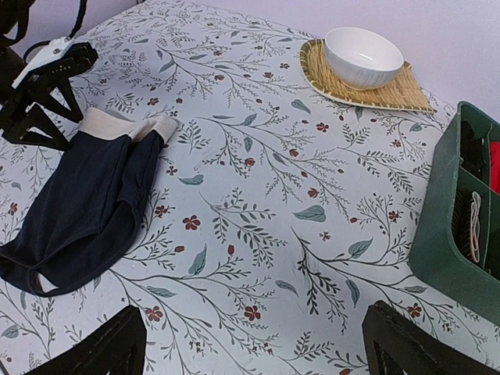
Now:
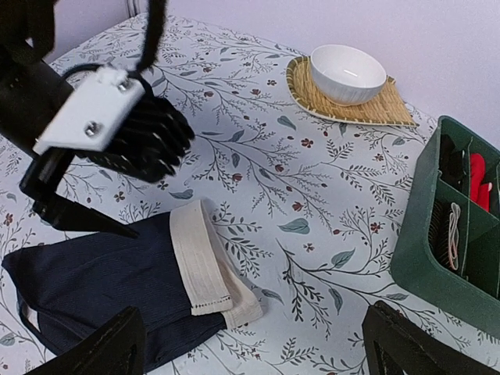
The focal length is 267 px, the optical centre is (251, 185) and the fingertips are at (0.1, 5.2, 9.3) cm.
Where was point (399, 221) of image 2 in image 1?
[418, 210]
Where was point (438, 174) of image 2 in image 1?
[459, 161]
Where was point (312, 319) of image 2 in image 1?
[327, 312]
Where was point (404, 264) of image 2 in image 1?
[423, 255]
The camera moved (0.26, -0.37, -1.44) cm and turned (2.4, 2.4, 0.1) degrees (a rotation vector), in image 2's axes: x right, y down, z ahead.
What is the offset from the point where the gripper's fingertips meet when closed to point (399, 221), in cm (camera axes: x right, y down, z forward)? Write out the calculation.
Same point in image 1: (418, 210)
Lens distortion: too large to triangulate
Depth by eye: about 29.1 cm
Right of the camera: about 18.3 cm
Down from the camera: about 4.4 cm
From the fingertips = (right, down, depth) - fingertips = (18.3, 4.4, 29.1) - (0.1, 5.2, 9.3) = (18.2, -0.8, 19.8) cm
Would the fingertips close on that exact spot? no
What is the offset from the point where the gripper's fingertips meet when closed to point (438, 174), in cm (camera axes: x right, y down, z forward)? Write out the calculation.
Same point in image 1: (459, 161)
Lens distortion: too large to triangulate
Depth by eye: about 23.8 cm
Right of the camera: about 20.2 cm
Down from the camera: about -1.2 cm
From the fingertips = (right, down, depth) - fingertips = (20.2, -1.2, 23.8) - (0.1, 5.2, 9.3) = (20.1, -6.4, 14.5) cm
Would the fingertips close on that exact spot? no
